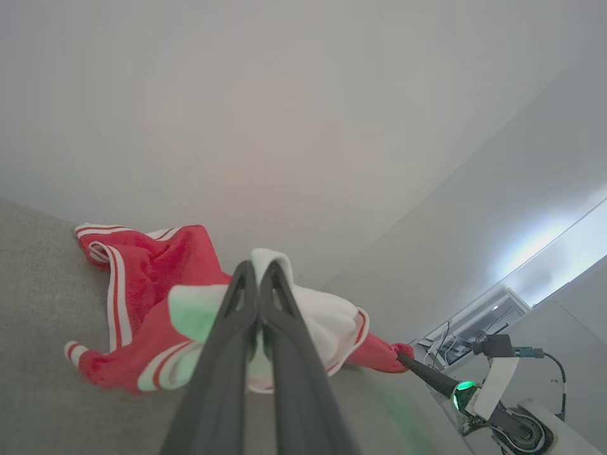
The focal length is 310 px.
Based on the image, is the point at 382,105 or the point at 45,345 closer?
the point at 45,345

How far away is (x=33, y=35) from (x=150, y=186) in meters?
0.231

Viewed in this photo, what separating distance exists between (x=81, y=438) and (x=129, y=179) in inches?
14.40

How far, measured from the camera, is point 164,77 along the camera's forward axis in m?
0.373

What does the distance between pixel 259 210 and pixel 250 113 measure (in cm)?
18.6

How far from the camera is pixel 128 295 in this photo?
0.239 metres

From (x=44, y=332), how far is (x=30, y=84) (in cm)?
31.3

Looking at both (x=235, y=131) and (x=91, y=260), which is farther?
(x=235, y=131)

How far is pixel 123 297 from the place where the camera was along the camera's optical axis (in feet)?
0.771

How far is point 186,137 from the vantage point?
1.424ft

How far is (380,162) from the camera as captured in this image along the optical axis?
620 millimetres

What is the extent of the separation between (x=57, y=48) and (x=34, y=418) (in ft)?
1.221

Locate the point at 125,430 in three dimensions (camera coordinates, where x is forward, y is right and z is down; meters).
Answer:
(0.176, -0.107, 0.123)

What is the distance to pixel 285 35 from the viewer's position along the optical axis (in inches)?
15.89

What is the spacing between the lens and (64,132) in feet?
1.179

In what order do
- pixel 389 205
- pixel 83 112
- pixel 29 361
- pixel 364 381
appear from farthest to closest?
1. pixel 389 205
2. pixel 364 381
3. pixel 83 112
4. pixel 29 361

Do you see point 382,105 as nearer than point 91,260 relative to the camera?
No

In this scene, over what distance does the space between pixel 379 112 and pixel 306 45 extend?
0.184 m

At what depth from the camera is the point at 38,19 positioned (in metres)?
0.283

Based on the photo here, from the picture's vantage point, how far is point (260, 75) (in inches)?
16.65

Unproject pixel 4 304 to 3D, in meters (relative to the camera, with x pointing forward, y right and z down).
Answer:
(0.174, -0.193, 0.051)

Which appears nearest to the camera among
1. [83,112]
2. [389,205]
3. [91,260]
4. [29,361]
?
[29,361]

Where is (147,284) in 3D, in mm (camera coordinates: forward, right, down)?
(258, -136, 50)
